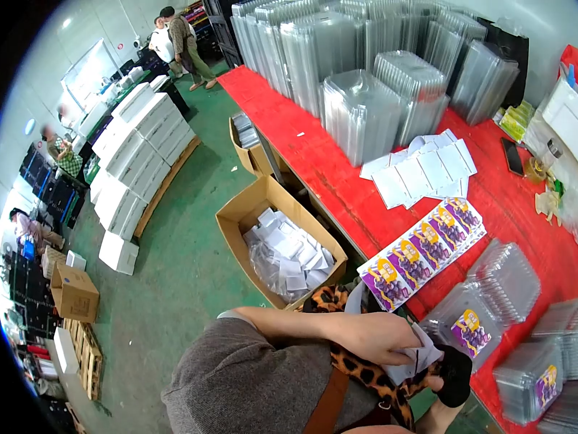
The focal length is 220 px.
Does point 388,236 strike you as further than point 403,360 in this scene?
Yes

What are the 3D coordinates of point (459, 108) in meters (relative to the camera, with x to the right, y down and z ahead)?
(0.606, -0.409, 0.559)

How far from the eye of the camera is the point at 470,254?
0.407 metres

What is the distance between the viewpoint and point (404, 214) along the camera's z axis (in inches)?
19.21

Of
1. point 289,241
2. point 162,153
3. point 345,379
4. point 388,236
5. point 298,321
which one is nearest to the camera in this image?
point 345,379

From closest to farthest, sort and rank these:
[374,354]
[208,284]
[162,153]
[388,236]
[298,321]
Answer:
1. [374,354]
2. [298,321]
3. [388,236]
4. [208,284]
5. [162,153]

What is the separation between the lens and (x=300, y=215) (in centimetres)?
118.6

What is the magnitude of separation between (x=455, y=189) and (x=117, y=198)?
2315mm

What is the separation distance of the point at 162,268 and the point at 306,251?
1.325m

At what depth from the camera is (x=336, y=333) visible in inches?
10.35

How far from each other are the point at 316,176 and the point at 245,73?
2.480ft

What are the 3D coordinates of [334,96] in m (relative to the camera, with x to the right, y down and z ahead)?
(0.102, -0.294, 0.475)

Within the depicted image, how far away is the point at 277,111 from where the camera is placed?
74.5 cm

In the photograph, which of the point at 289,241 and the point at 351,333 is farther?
the point at 289,241

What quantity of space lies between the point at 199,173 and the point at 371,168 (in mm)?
1917

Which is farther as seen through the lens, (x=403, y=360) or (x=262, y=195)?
(x=262, y=195)

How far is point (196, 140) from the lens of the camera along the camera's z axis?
2.250 m

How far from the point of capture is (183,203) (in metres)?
1.939

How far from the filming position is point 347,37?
1.489ft

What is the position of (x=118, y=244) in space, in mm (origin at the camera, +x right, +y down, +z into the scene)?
(-1683, 250, 1675)

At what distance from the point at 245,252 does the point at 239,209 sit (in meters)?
0.250

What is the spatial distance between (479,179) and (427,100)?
296 mm

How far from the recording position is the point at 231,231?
1233 mm
